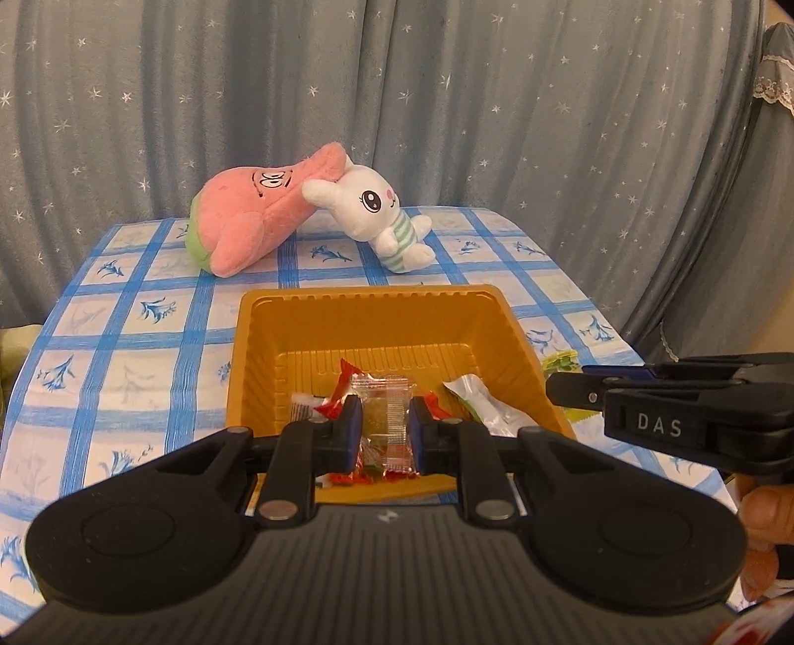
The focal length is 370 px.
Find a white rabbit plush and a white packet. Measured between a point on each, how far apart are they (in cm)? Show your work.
White rabbit plush: pixel (362, 202), depth ≈ 42.7 cm
White packet: pixel (502, 419), depth ≈ 30.8 cm
Gap across the image ≈ 26.2 cm
Depth gap = 42.7 − 30.8 = 11.9 cm
Distance = √(gap across the image² + depth gap²) = √(26.2² + 11.9²) = 28.8 cm
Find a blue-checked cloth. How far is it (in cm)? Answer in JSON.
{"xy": [125, 375], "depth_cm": 32.1}
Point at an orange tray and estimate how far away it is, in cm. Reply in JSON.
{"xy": [428, 334], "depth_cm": 40.2}
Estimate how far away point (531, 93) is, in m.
0.644
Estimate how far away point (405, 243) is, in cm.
47.7
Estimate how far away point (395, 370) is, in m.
0.379
